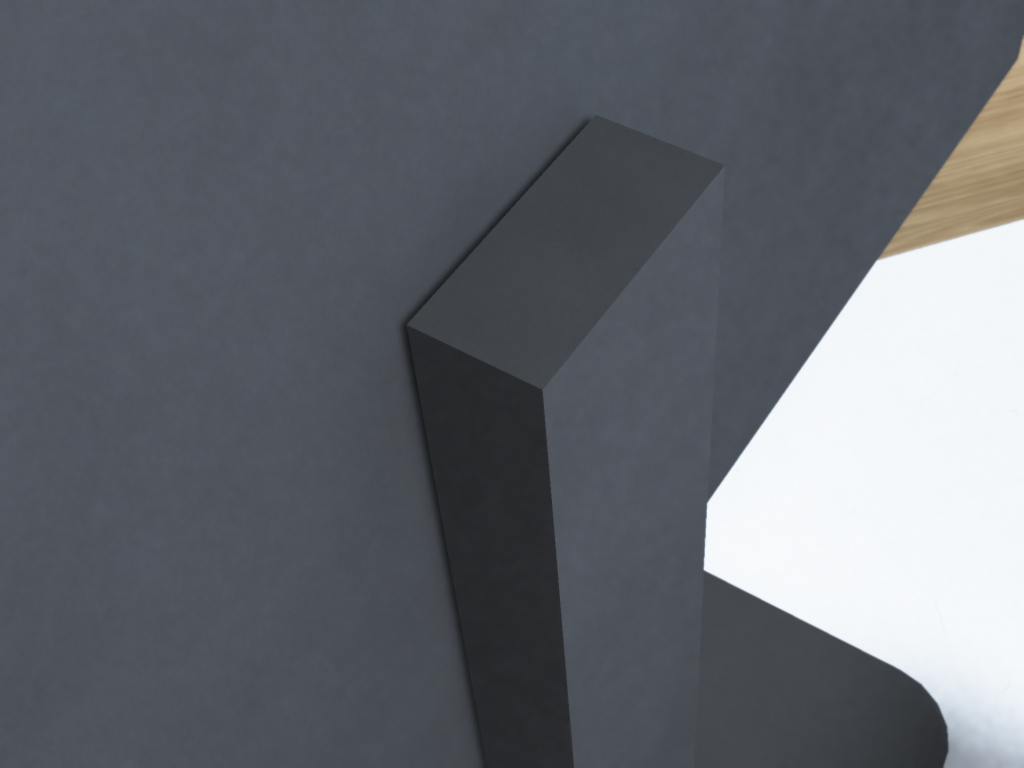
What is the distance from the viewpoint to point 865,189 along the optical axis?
1.457 ft

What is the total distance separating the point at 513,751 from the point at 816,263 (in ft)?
0.54

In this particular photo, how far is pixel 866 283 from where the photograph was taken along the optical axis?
0.61m

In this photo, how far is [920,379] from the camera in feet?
1.91

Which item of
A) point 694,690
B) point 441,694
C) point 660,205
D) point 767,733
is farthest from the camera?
point 767,733

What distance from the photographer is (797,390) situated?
1.912ft

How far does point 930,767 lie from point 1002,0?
0.24 metres

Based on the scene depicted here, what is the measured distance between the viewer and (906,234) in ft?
5.22

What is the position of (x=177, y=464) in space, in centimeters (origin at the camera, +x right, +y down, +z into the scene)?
(-4.4, 1.1, 20.7)

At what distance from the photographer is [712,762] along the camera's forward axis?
48.2 cm

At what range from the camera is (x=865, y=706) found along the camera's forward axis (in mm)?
491

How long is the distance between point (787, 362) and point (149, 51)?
304mm

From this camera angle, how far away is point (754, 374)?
0.42m

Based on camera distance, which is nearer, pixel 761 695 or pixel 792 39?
pixel 792 39

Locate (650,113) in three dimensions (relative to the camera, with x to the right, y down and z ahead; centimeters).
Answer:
(2.6, -5.0, 29.3)

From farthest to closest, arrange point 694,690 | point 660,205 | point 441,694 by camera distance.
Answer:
point 694,690
point 441,694
point 660,205

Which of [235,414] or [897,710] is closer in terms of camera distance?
[235,414]

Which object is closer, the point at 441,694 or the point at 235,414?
the point at 235,414

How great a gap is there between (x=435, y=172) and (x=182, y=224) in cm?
5.5

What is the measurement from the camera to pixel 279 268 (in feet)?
0.69

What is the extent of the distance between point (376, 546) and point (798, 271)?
0.624ft

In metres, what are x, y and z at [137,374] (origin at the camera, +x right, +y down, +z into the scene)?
(-0.046, -0.001, 0.192)

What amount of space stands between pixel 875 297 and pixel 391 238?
0.41m
